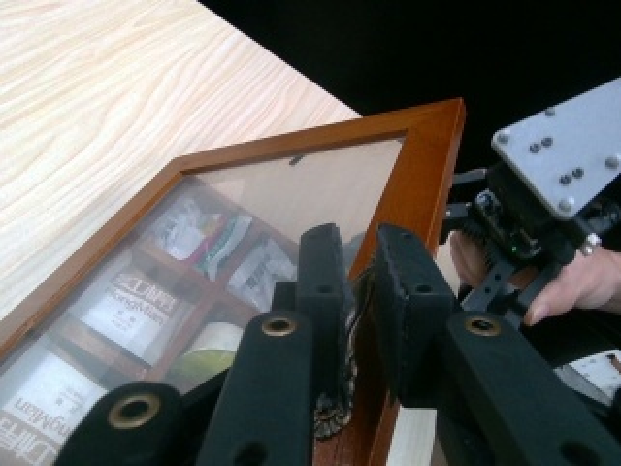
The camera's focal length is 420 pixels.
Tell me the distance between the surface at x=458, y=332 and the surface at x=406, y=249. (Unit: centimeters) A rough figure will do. 3 centimeters
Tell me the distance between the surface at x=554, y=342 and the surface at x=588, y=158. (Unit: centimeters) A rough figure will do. 38 centimeters
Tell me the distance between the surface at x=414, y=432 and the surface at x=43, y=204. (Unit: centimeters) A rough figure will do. 33 centimeters
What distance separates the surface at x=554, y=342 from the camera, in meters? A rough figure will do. 0.50 meters
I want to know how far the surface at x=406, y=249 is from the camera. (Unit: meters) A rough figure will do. 0.10 meters
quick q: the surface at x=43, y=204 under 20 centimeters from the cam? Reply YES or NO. NO
